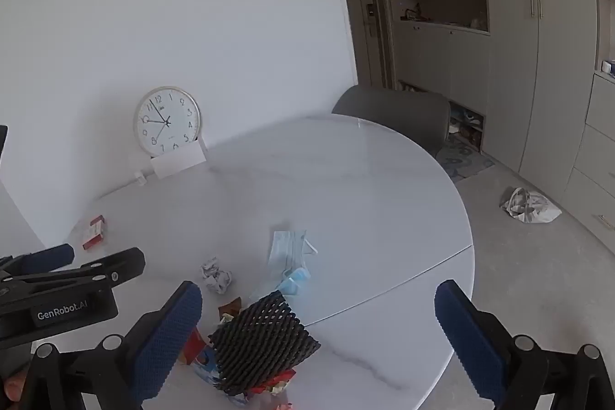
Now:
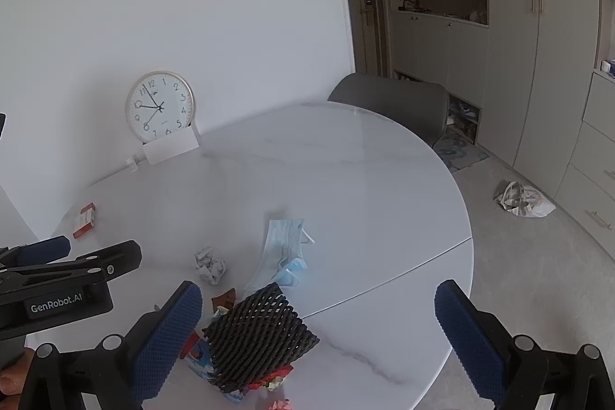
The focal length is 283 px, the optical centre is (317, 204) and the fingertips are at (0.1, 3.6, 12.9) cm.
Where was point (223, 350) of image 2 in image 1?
[228, 355]
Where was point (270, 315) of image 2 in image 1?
[273, 321]
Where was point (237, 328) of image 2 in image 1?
[241, 334]
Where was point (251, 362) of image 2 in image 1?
[254, 366]
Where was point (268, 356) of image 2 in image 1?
[271, 361]
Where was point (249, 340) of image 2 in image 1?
[253, 346]
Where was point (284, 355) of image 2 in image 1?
[286, 360]
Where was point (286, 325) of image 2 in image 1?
[289, 331]
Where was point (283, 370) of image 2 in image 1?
[286, 374]
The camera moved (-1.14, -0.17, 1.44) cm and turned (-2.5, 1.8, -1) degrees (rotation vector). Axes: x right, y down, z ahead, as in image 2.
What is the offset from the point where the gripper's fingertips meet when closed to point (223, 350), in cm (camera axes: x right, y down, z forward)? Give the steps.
Same point in image 1: (228, 355)
Lens distortion: too large to triangulate
Depth by eye ≈ 29.0 cm
Right of the camera ≈ -11.1 cm
Down from the camera ≈ 17.4 cm
Offset = (right, down, depth) - fingertips = (-11.1, 17.4, 29.0) - (0.1, 3.6, 12.9) = (-11.2, 13.8, 16.1) cm
Is that point where the fingertips would close? no
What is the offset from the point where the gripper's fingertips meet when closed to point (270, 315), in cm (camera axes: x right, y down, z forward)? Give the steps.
Same point in image 1: (273, 321)
Lens distortion: small
Without the rotation = (273, 321) rotated by (2.5, -1.8, 1) degrees = (263, 307)
Parallax in y = 307 - 315 = -8 px, too small to triangulate
Depth by eye ≈ 30.8 cm
Right of the camera ≈ -5.4 cm
Down from the camera ≈ 13.0 cm
Offset = (right, down, depth) - fingertips = (-5.4, 13.0, 30.8) - (0.1, 3.6, 12.9) = (-5.5, 9.4, 17.9) cm
Is that point where the fingertips would close? no
